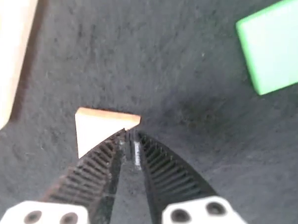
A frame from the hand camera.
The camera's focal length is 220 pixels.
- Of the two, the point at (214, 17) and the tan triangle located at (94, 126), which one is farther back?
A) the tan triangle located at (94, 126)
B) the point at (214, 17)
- A) the tan triangle located at (94, 126)
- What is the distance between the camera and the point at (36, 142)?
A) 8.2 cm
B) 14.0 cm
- B) 14.0 cm
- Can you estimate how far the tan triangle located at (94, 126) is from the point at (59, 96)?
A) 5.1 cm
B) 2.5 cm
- B) 2.5 cm
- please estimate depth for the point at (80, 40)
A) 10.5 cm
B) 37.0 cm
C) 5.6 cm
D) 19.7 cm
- A) 10.5 cm
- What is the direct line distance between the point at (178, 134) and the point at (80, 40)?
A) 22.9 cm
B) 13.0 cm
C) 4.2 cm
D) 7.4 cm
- D) 7.4 cm
